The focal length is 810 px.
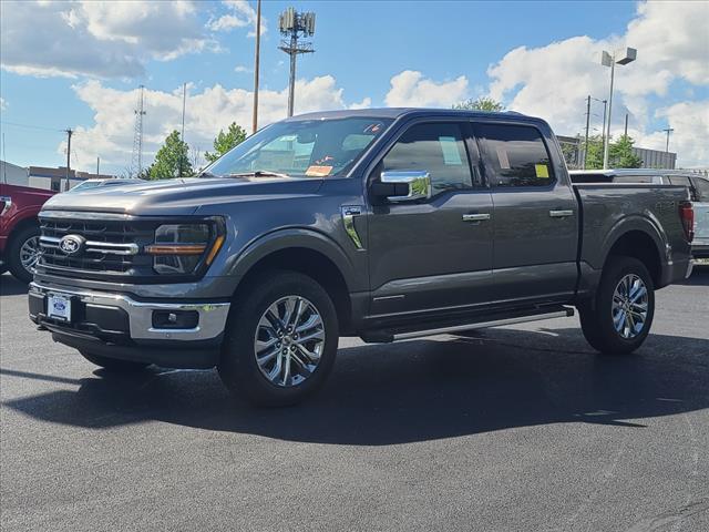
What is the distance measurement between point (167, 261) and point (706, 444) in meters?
3.40

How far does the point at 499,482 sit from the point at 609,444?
1.01 metres

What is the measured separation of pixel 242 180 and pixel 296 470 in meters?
2.20

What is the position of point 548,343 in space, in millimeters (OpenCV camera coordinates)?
(1985, 786, 8250)

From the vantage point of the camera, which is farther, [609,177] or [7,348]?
[609,177]

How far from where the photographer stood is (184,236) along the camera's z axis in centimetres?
487

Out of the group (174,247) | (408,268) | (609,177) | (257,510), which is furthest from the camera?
(609,177)

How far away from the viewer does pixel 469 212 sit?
613 cm

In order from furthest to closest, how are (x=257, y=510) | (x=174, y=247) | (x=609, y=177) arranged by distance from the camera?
1. (x=609, y=177)
2. (x=174, y=247)
3. (x=257, y=510)

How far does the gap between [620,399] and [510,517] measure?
2527mm

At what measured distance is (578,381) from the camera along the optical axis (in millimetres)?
6414

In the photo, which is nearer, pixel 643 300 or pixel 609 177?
pixel 643 300

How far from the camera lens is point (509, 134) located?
6809 millimetres

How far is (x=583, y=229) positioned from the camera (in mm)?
7035

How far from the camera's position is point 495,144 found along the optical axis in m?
6.62

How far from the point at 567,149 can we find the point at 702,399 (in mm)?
71662

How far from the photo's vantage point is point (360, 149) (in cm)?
584

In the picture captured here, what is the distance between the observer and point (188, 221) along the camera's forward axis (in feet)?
15.9

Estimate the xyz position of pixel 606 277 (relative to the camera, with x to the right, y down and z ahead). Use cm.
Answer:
(230, 11, 737)

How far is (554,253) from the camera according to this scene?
22.4 ft

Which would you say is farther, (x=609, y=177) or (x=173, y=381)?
(x=609, y=177)

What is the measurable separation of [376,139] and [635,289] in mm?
3235

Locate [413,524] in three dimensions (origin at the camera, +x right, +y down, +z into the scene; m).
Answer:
(0.26, 1.14, 3.55)
